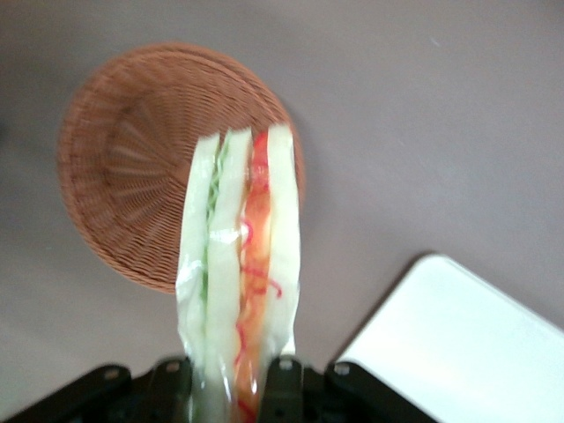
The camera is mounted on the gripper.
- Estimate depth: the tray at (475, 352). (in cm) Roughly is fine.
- Close to 50 centimetres.
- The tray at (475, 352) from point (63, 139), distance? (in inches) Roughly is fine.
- roughly 24 inches
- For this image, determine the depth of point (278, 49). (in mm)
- Estimated at 406 millimetres.
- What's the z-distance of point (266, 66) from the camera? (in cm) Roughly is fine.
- It's 41 centimetres away.
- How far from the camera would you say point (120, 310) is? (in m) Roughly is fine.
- About 0.50 metres from the camera.
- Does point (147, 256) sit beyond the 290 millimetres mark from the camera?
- yes
